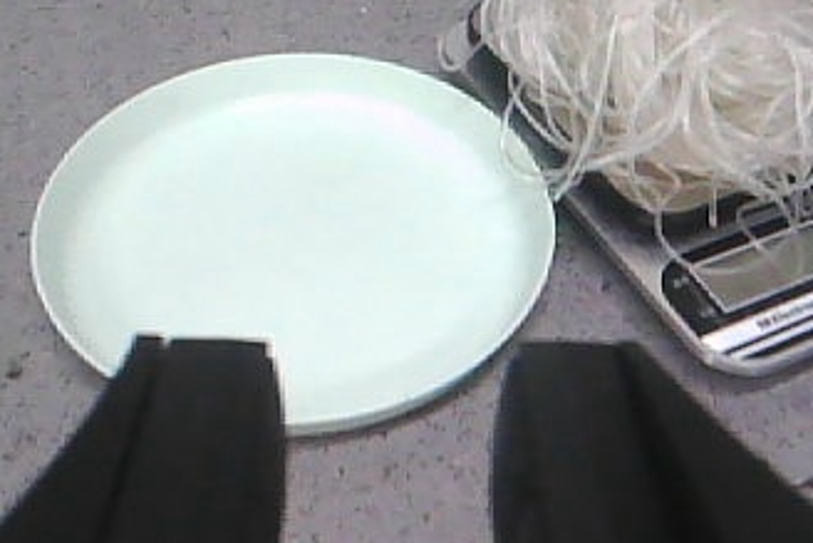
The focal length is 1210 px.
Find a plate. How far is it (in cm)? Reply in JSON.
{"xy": [340, 211], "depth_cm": 45.7}
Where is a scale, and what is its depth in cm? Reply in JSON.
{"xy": [767, 291], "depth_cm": 40.9}
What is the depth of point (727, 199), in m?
0.428
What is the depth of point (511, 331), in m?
0.394
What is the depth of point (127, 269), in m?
0.434
